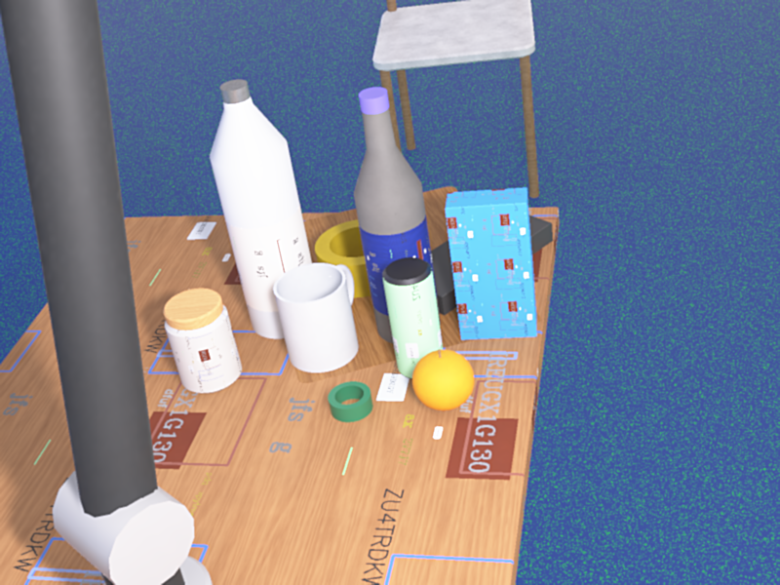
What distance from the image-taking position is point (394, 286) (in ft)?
3.82

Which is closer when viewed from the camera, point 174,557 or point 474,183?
point 174,557

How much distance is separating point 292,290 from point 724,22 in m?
3.25

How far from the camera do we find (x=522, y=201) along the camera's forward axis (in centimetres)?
117.7

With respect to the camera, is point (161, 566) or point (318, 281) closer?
point (161, 566)

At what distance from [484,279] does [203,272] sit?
1.447 ft

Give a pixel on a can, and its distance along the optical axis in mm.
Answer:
[411, 311], 1177 mm

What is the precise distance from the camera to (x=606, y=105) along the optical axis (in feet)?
11.90

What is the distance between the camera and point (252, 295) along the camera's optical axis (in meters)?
1.31

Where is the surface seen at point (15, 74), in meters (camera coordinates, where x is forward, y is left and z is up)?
(0.734, 0.249, 0.145)

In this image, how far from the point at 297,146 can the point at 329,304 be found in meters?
2.52

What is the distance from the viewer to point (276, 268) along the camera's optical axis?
4.208ft

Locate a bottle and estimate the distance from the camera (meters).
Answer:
(257, 204), 1.235 meters

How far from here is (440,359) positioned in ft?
3.80

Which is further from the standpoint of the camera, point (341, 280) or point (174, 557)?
point (341, 280)

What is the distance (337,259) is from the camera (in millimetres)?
1378

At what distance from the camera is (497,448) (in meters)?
1.12

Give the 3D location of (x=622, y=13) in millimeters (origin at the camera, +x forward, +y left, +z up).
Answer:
(4291, -903, 1085)

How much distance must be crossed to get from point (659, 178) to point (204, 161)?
1.49 meters
